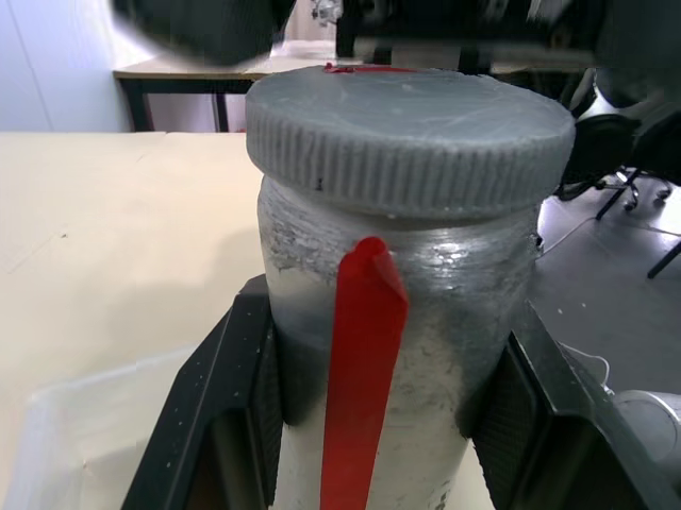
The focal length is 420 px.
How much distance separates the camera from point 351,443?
6.8 cm

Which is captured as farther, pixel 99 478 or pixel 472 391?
pixel 99 478

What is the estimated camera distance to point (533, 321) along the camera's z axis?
0.233ft

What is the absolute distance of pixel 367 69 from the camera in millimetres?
80

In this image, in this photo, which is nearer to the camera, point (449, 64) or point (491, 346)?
point (491, 346)

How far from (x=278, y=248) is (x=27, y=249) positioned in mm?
401

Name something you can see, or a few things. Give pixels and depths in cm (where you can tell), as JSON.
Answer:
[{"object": "clear box", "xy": [63, 425]}, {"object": "jar", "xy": [398, 350], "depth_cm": 5.9}]

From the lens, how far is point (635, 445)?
0.06 m

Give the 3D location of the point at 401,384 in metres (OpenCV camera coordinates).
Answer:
(0.009, 0.019, 0.063)

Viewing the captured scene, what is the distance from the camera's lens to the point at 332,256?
59 millimetres

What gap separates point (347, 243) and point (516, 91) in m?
0.04

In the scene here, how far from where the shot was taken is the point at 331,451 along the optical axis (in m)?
0.07

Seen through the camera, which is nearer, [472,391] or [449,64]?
[472,391]

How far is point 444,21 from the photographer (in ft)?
0.33

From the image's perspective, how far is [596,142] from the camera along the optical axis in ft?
0.95

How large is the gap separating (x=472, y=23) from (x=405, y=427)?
9.1 cm

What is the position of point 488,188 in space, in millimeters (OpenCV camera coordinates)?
(19, -9, 53)
